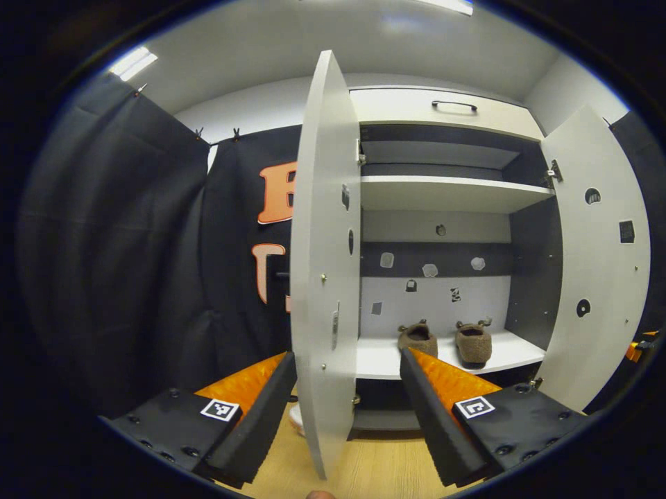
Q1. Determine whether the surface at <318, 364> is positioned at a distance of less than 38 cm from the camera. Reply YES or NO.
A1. YES

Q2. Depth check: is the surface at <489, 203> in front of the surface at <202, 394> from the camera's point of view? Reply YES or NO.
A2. NO

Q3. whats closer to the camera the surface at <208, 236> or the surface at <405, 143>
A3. The surface at <405, 143> is closer to the camera.

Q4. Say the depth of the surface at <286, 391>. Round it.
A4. The camera is 11 cm from the surface at <286, 391>.

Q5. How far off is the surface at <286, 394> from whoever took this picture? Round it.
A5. 11 cm, roughly.

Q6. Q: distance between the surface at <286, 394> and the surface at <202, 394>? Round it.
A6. I get 6 cm.

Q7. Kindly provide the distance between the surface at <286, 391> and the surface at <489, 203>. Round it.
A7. They're about 63 cm apart.

